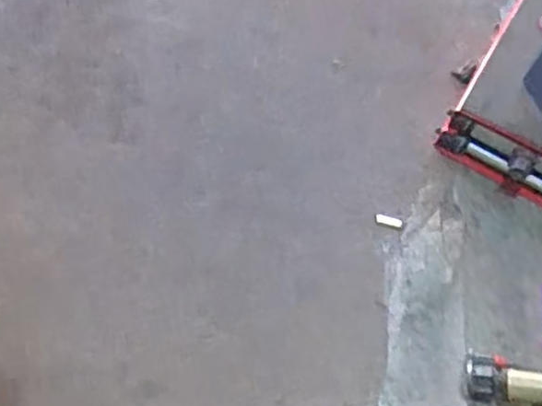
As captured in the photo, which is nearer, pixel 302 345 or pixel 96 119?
pixel 302 345

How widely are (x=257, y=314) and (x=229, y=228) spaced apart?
0.412ft

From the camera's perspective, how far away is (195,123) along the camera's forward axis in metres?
0.966

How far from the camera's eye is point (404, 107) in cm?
107.4

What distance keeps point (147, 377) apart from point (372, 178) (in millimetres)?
436

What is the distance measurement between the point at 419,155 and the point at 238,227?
1.045 ft

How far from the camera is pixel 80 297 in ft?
2.592

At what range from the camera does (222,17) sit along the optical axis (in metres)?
1.131

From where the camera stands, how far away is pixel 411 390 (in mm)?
805

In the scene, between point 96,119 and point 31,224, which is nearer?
point 31,224

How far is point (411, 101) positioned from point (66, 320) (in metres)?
0.642

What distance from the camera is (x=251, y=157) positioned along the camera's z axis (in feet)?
3.129

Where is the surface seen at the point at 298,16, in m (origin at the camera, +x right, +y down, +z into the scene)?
(0.046, -0.338, 1.157)

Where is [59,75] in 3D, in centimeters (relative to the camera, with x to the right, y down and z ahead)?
(-32.9, -19.9, 97.1)

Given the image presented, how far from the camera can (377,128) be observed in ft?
3.398

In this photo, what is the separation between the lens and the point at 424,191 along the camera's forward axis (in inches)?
38.53

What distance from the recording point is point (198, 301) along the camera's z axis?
80.9 centimetres

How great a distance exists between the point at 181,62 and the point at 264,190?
0.914ft

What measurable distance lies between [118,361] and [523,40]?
776 millimetres

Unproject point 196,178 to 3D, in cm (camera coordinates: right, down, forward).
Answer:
(-10.7, -3.7, 91.0)
